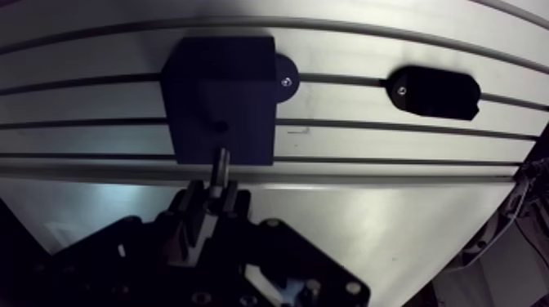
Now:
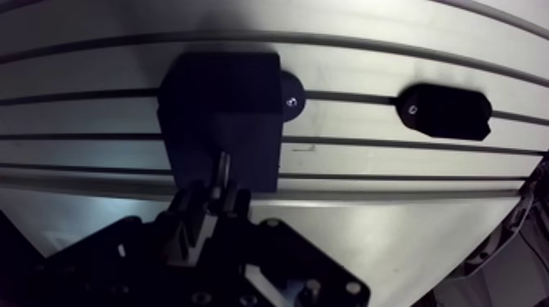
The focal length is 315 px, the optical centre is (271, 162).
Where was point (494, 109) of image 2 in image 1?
[483, 91]
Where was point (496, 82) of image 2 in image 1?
[483, 64]
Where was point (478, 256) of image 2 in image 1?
[475, 245]
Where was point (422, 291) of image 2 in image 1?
[420, 284]
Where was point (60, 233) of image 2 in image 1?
[62, 224]
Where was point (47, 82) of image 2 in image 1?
[53, 69]
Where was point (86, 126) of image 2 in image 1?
[89, 112]
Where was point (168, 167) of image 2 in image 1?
[172, 152]
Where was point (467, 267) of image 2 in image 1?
[465, 257]
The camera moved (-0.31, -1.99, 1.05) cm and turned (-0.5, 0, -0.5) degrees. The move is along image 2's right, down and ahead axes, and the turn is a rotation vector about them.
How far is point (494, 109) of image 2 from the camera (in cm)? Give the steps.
Match in image 1: (483, 91)
Lens distortion: too large to triangulate
Depth ≈ 25.3 cm
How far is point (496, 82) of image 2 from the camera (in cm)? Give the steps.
Match in image 1: (483, 64)
Lens distortion: too large to triangulate
Depth ≈ 23.1 cm
